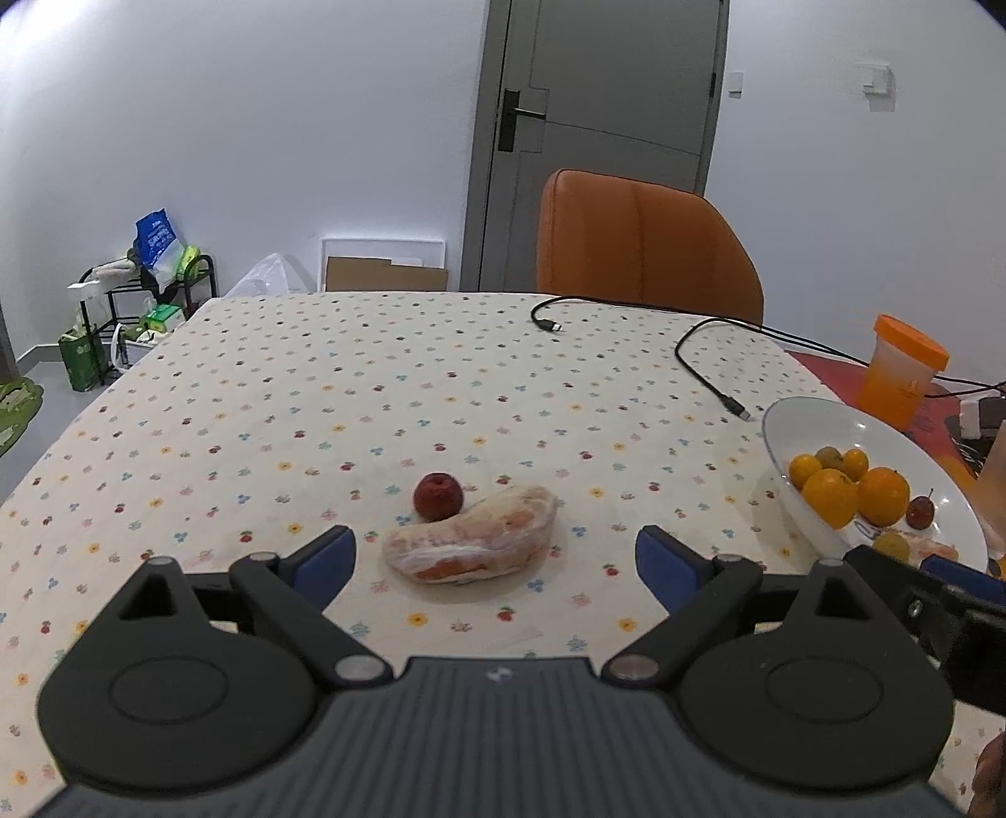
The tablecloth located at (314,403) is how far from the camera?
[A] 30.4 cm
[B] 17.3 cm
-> A
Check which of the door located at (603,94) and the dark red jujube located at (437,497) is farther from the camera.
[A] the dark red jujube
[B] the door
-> B
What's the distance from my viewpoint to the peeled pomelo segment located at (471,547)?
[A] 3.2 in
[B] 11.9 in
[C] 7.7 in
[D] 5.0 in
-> C
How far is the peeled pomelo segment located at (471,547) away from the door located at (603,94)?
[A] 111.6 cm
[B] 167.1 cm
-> B
